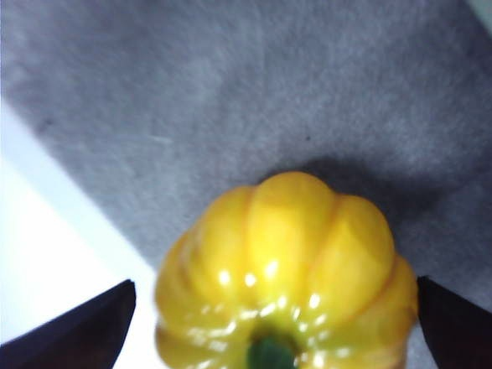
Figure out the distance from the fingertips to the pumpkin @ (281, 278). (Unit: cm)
3.1 cm
